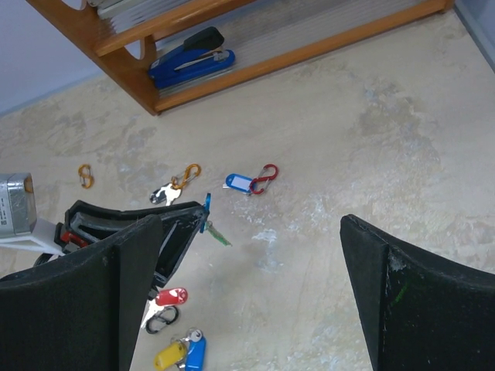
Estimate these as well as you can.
width (the blue stapler): 58 millimeters.
camera depth of the blue stapler: 501 millimeters.
camera depth of the loose orange clip at (84, 176): 543 millimeters.
